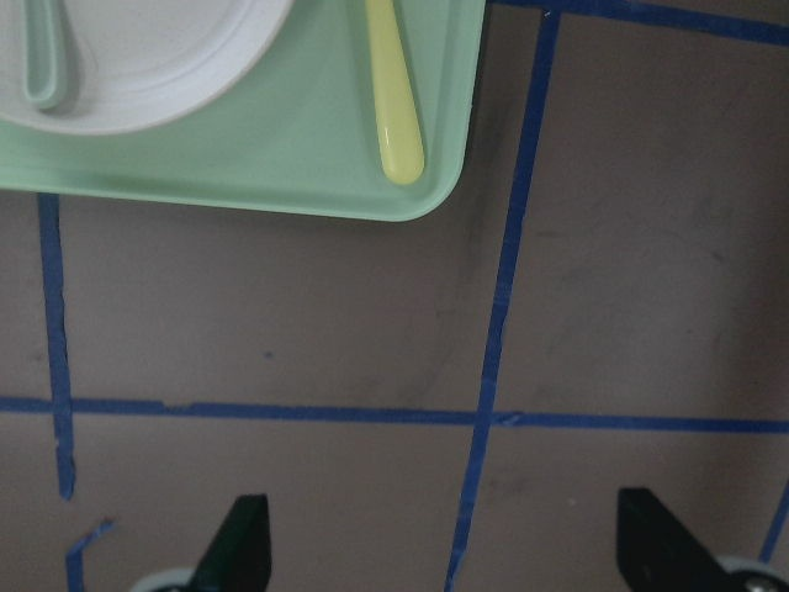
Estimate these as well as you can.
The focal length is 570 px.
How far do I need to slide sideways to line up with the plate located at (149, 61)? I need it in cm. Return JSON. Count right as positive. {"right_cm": -12.8}
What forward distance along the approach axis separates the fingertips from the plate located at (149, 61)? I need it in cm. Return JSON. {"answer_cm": 12.1}
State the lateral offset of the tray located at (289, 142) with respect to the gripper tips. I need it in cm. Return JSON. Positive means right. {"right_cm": -6.8}
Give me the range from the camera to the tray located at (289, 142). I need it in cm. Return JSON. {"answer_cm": 28.9}
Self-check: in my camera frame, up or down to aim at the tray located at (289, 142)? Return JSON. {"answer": "up"}
